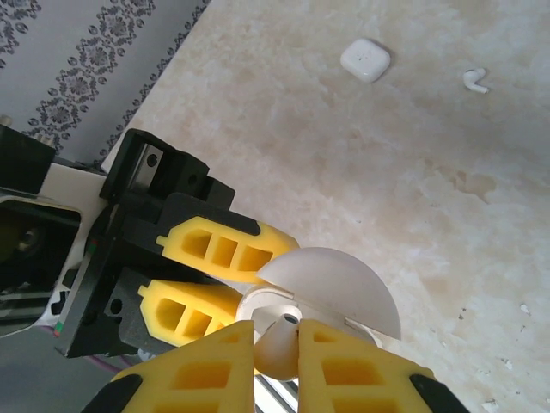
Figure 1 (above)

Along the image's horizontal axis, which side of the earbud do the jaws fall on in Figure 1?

left

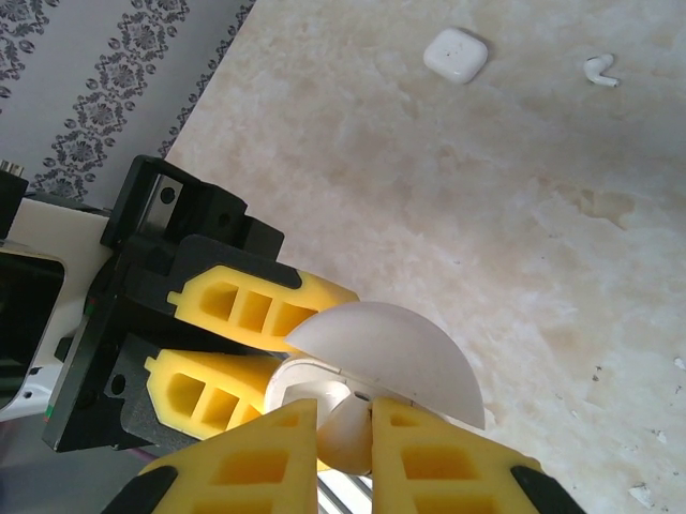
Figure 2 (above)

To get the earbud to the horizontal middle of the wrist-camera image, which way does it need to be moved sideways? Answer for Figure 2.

left

